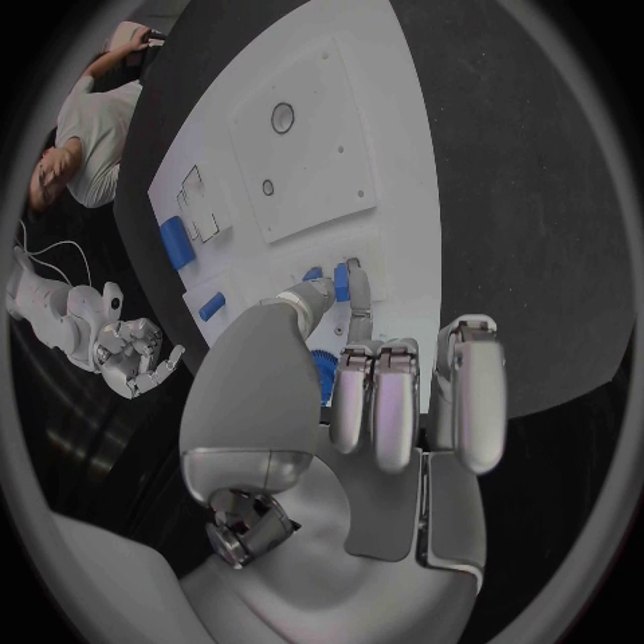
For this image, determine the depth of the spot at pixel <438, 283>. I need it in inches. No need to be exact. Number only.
5
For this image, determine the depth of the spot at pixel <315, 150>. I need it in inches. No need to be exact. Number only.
5
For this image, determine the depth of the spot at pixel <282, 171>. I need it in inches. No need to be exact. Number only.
5
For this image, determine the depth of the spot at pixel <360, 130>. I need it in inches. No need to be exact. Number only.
4
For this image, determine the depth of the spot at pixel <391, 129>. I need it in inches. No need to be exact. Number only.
4
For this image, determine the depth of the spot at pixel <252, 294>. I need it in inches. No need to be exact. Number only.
9
